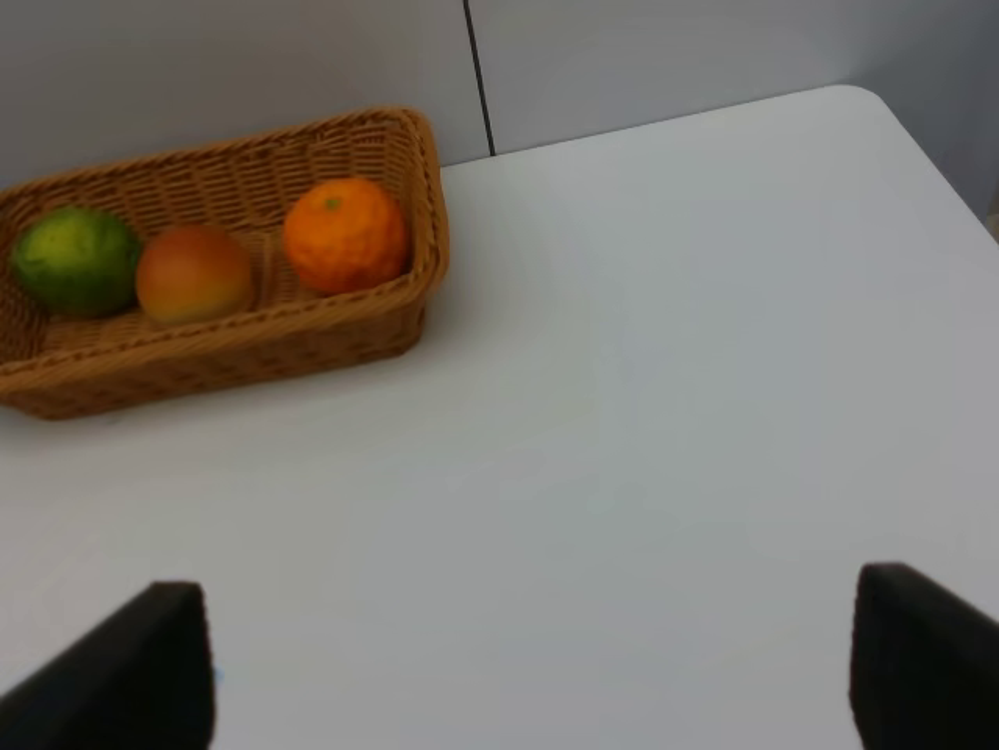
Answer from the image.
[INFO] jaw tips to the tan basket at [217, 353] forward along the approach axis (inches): 15
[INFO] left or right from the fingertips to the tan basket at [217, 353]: left
